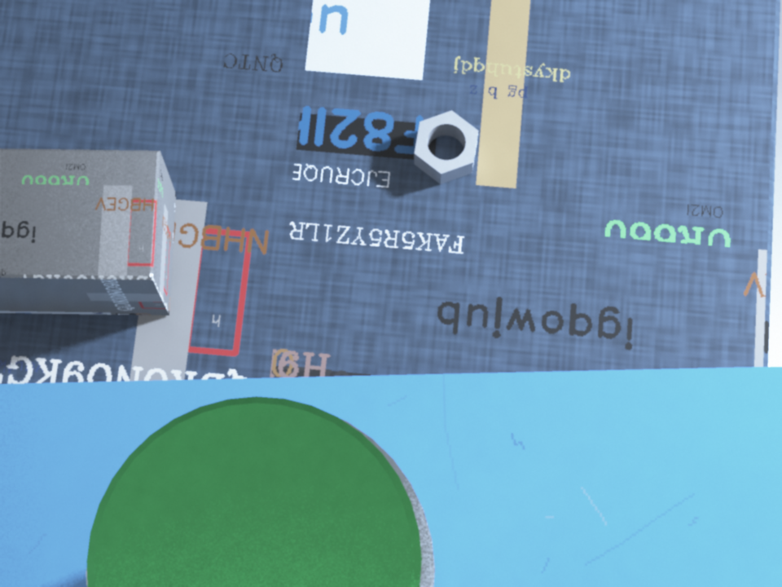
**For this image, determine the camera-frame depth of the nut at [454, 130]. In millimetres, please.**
about 577 mm

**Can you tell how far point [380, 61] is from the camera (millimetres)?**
about 590 mm

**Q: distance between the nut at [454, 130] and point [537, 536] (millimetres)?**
about 135 mm

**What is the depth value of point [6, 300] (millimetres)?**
about 552 mm

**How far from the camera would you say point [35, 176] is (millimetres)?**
about 536 mm

